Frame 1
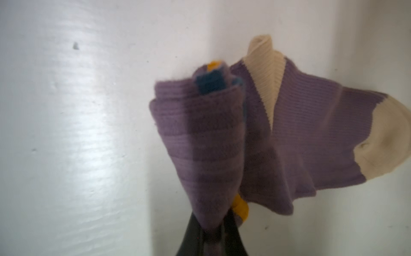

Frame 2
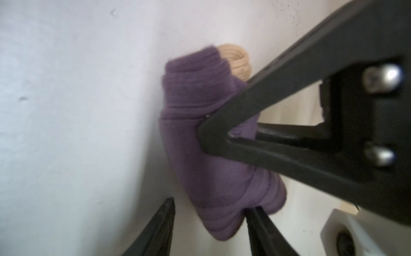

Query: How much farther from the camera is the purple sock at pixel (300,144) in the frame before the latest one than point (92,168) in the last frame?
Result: 46 millimetres
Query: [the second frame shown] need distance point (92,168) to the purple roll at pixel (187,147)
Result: 48 millimetres
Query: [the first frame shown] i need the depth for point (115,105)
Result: 80 millimetres
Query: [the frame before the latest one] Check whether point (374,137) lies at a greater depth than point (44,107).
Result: Yes
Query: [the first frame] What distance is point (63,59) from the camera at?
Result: 71 millimetres
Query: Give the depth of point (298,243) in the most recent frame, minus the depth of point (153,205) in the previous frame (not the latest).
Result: 170 millimetres
